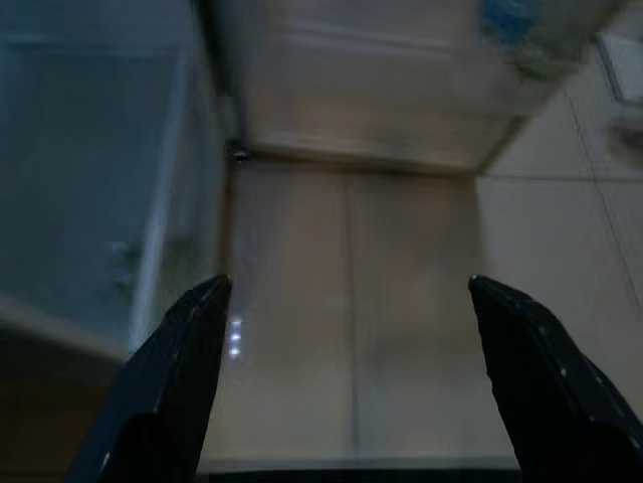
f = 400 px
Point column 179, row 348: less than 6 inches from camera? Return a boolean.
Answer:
True
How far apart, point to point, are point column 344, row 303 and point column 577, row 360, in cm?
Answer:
Around 68.8 centimeters, point to point.
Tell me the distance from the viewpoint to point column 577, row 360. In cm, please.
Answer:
It's about 7.0 centimeters away.
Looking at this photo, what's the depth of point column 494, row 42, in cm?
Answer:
It's about 44.6 centimeters away.
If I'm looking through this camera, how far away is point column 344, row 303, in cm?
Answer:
Point column 344, row 303 sits about 75.2 centimeters away.
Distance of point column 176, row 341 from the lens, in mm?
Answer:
Approximately 75 millimeters.
